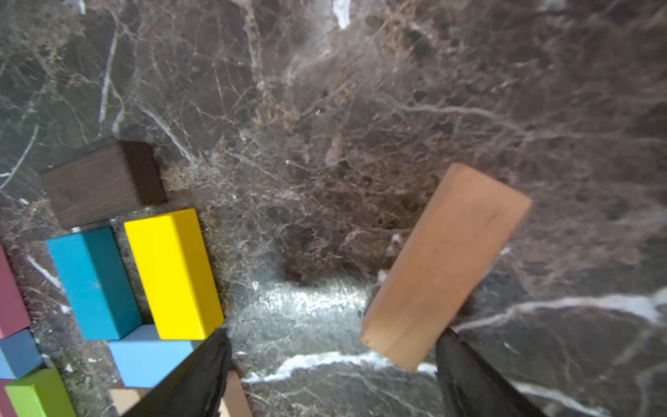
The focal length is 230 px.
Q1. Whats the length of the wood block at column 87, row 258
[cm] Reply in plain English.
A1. The physical length of the wood block at column 87, row 258 comes to roughly 6.0cm.

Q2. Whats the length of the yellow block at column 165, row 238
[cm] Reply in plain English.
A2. The physical length of the yellow block at column 165, row 238 comes to roughly 5.9cm.

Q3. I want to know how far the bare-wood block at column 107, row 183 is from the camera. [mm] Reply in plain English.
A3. In this image, the depth of the bare-wood block at column 107, row 183 is roughly 111mm.

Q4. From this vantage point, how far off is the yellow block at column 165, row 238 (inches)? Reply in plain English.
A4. The yellow block at column 165, row 238 is at a depth of 4.2in.

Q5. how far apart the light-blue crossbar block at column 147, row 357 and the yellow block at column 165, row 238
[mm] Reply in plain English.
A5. The estimated distance from the yellow block at column 165, row 238 to the light-blue crossbar block at column 147, row 357 is 71mm.

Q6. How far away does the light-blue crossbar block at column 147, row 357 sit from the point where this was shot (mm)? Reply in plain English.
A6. The range from the camera to the light-blue crossbar block at column 147, row 357 is 128mm.

